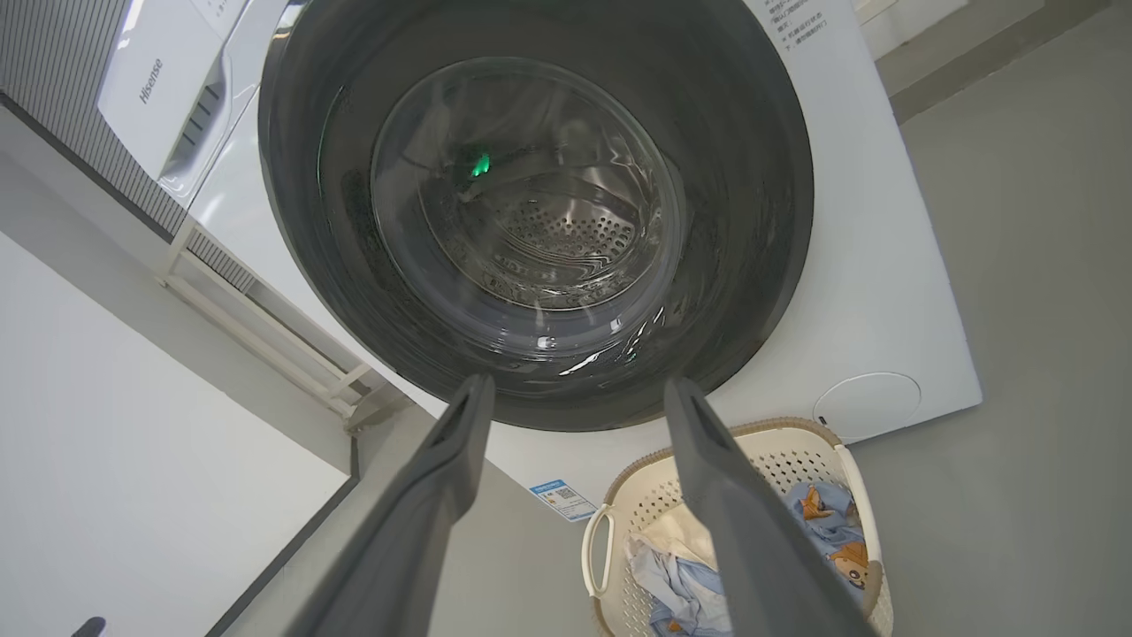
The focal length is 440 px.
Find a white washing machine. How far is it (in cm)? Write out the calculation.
Pixel: (576, 197)
Opposite edges: (232, 251), (938, 251)
Size in the image = 938 - 232 = 706 px
Real size ≈ 68.2 cm
Depth = focal length * real size / size in the image = 440 * 68.2 / 706 = 42.5 cm
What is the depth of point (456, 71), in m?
0.322
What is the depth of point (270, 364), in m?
1.677
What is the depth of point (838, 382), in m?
0.453
